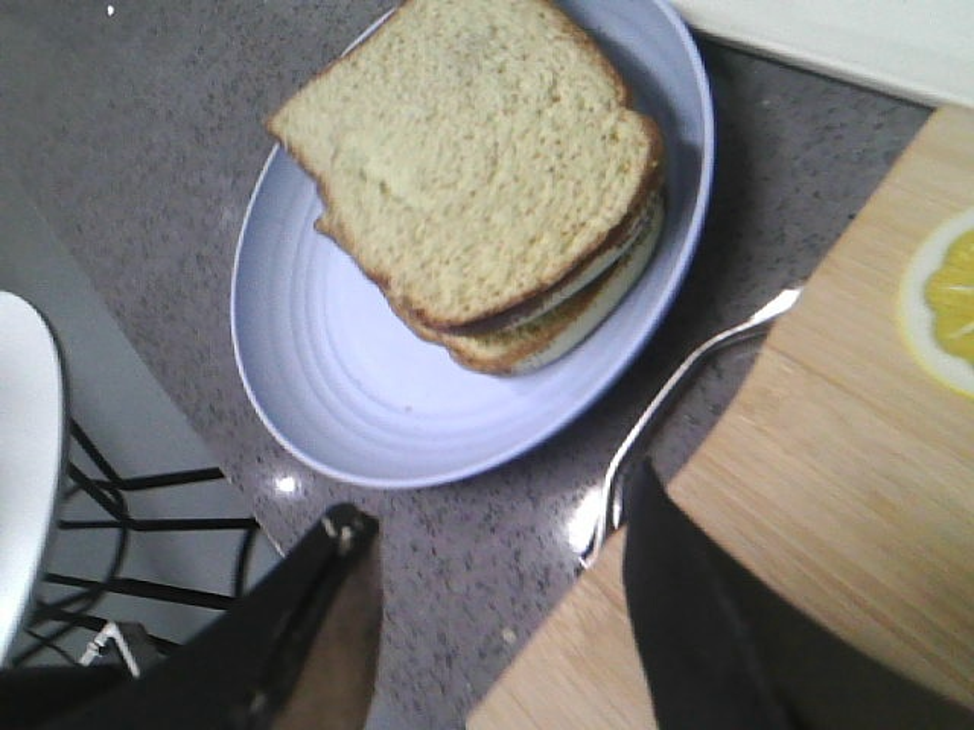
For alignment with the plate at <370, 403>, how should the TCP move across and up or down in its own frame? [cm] 5.3 to the left; 6.5 down
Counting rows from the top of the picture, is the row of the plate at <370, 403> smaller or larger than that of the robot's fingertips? Smaller.
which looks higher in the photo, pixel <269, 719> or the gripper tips The gripper tips.
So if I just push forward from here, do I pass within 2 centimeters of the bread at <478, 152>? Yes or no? No.
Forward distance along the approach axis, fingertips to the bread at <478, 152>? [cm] 16.0
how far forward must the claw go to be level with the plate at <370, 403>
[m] 0.196
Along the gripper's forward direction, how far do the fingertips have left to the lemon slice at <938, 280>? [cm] 9.5
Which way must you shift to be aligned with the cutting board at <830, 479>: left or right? right
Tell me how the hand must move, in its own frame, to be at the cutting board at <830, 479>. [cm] 9.0 to the right; 3.4 down; 8.0 forward
